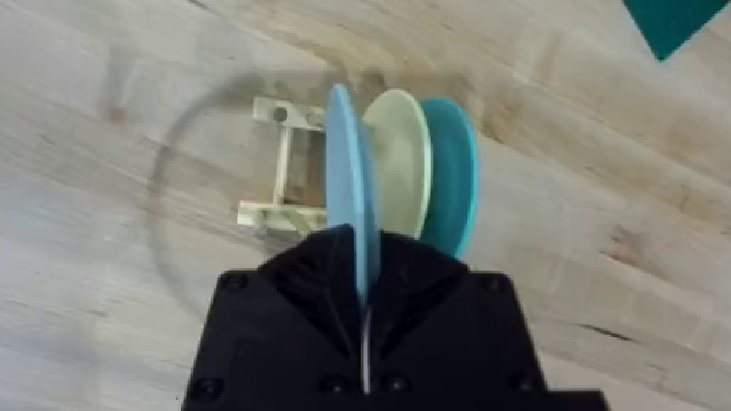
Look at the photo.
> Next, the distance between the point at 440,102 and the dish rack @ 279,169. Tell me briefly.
About 11.5 centimeters apart.
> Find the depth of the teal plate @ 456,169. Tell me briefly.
Roughly 27.0 centimeters.
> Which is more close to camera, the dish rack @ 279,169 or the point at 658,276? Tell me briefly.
The dish rack @ 279,169, by the look of it.
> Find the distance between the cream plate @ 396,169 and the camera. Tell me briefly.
About 28.0 centimeters.
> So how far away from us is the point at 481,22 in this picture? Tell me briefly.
Around 36.6 centimeters.
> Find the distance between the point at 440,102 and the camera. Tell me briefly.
I'd estimate 29.6 centimeters.
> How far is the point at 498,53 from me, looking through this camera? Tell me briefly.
Estimated at 37.2 centimeters.
